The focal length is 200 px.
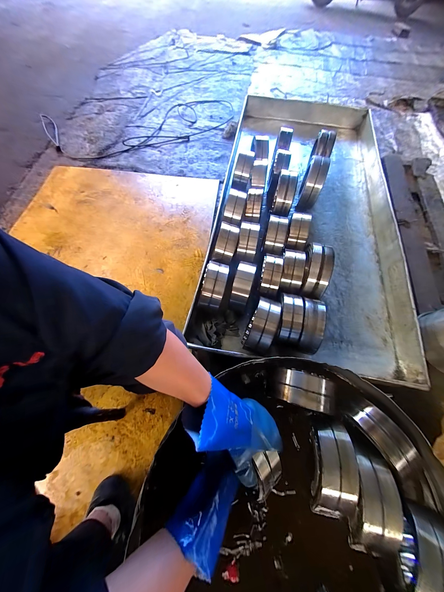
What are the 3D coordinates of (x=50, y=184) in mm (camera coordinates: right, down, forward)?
(-898, -582, 1051)

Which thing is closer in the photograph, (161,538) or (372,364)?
(161,538)

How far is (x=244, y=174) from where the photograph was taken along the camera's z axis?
0.826m

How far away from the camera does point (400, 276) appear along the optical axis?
68.9cm

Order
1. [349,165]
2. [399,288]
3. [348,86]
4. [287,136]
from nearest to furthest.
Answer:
[399,288] < [287,136] < [349,165] < [348,86]

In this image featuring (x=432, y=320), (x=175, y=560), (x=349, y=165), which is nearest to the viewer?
(x=175, y=560)

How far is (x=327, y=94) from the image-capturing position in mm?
1408

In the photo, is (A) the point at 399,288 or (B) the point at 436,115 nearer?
(A) the point at 399,288

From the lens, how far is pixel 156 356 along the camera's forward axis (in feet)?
0.919

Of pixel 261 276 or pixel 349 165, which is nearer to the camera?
pixel 261 276

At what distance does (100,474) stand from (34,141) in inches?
66.46

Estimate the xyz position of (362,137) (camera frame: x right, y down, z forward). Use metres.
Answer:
(0.715, -0.807, 1.026)

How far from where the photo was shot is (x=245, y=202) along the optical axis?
0.741m

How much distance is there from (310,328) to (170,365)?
0.426m

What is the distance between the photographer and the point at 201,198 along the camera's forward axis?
3.473 feet

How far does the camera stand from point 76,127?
126.3cm

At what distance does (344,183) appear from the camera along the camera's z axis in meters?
0.966

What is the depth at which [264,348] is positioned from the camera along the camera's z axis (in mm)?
569

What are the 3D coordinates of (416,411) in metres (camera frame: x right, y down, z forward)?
(0.658, 0.389, 0.681)

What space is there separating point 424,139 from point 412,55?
3.406 feet

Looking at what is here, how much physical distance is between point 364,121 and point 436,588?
1.553m

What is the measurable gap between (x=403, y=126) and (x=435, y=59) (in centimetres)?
94.5

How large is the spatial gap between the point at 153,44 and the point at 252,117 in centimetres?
152.6
